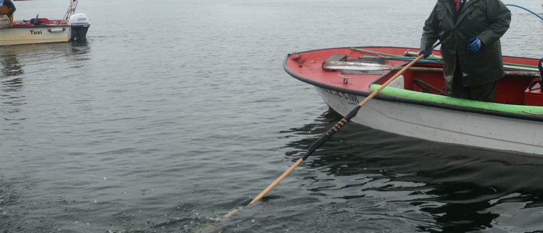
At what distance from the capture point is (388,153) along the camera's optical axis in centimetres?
818

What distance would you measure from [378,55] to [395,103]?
285 cm

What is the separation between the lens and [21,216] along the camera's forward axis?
6518mm

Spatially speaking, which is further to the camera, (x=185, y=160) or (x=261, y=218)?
(x=185, y=160)

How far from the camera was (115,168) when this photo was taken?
8.00 meters

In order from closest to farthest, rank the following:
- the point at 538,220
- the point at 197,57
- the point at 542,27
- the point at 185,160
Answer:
the point at 538,220
the point at 185,160
the point at 197,57
the point at 542,27

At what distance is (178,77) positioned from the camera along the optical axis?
51.0 feet

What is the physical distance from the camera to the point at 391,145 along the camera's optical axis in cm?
842

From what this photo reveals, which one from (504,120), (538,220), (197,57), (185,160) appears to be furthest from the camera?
(197,57)

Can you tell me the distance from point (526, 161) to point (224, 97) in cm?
714

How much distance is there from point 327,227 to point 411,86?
4.09 metres

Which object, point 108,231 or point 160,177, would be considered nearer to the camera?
point 108,231

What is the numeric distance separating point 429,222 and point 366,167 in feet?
6.11

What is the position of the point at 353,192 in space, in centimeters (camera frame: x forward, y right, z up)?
(689, 102, -94)

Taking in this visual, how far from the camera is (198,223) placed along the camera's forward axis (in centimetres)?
617

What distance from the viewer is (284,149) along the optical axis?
8.73 meters

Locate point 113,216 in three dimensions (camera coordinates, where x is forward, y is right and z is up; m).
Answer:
(6.42, -1.79, -1.13)

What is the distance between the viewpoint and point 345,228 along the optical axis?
19.4ft

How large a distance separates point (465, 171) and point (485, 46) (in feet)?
6.07

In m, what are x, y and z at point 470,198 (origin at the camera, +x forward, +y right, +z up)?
(6.60, 2.37, -0.98)

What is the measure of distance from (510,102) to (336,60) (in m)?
3.28

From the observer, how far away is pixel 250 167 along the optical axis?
312 inches

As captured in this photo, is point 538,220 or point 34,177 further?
point 34,177
